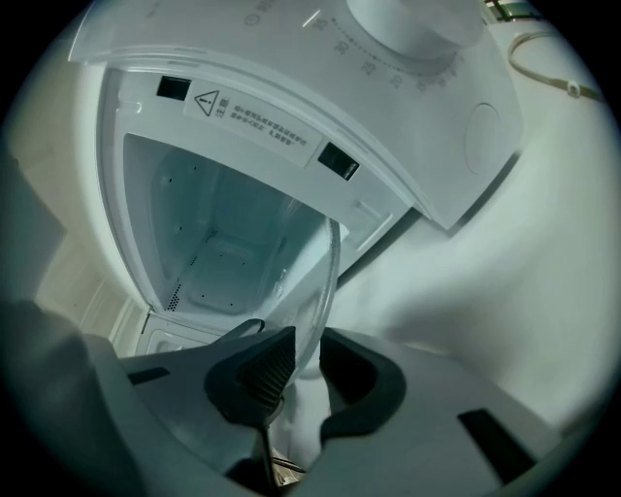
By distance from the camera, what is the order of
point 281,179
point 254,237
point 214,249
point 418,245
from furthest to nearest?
point 254,237
point 214,249
point 418,245
point 281,179

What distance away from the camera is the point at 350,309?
143mm

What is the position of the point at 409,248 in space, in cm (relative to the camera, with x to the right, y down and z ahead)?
(8.3, -0.3, 10.9)

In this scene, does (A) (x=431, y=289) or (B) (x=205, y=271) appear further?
(B) (x=205, y=271)

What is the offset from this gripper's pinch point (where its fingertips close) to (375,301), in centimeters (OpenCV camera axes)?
(6.5, -0.9, 1.6)

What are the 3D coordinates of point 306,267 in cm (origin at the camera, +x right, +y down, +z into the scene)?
(-0.5, 1.6, 15.4)

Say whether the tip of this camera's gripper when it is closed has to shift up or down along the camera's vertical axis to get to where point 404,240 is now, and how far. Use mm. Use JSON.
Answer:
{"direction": "up", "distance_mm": 64}

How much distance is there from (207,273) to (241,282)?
8.6 centimetres

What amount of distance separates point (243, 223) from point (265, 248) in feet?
0.303

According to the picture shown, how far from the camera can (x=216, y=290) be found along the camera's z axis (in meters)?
0.295

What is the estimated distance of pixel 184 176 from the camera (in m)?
0.176

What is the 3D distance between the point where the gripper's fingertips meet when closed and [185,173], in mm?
273

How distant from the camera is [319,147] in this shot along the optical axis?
69 millimetres

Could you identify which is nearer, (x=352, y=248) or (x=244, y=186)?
(x=352, y=248)

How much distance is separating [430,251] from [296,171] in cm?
11.1

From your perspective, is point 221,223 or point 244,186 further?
point 221,223

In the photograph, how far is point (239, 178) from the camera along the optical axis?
28.9 cm

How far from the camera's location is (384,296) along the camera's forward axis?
116mm

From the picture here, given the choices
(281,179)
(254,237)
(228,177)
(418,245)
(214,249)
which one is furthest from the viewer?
(254,237)

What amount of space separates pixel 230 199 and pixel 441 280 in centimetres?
40.4

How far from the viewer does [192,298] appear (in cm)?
24.2

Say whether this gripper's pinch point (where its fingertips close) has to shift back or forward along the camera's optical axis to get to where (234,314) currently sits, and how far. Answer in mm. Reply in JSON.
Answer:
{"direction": "forward", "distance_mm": 167}

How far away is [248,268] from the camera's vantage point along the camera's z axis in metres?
0.381

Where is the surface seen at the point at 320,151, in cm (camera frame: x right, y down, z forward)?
(0.5, -5.5, 7.0)

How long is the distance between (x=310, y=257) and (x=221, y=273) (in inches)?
11.30

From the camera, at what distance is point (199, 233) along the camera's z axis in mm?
308

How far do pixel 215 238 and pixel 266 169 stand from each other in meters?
0.372
